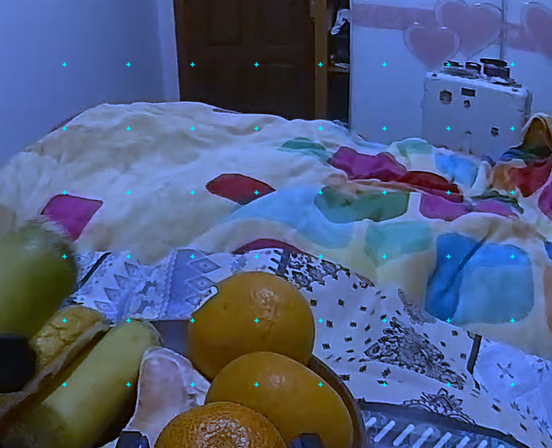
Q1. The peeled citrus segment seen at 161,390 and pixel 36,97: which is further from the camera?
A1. Pixel 36,97

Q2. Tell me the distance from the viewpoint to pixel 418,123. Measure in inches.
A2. 76.1 inches

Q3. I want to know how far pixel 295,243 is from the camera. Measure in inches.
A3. 18.5 inches

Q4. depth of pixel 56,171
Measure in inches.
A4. 27.4 inches

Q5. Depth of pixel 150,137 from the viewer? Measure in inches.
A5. 31.2 inches

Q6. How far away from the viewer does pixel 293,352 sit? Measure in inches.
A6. 9.1 inches

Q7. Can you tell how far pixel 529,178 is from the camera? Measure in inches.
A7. 35.7 inches

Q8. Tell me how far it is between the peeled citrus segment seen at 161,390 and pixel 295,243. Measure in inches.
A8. 10.6 inches

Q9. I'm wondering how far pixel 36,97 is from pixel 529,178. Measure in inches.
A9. 66.7 inches

